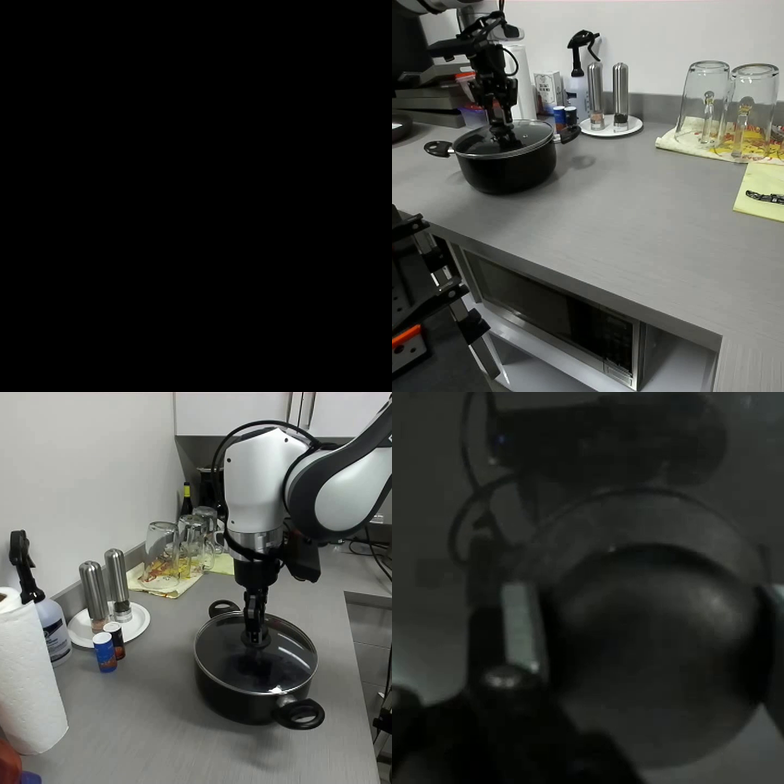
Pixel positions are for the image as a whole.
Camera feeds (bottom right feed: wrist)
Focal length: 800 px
how far away is the black knob at (660, 675) from the camera in this shot
No need to be exact. Don't use digits.
Answer: Fifteen centimetres.
the spot at (611, 609) further than 10 centimetres from cam
(yes/no)
Answer: Yes.
For this image, determine the depth of the spot at (715, 441). No need to be exact. Don't use digits.
Answer: Twenty centimetres.
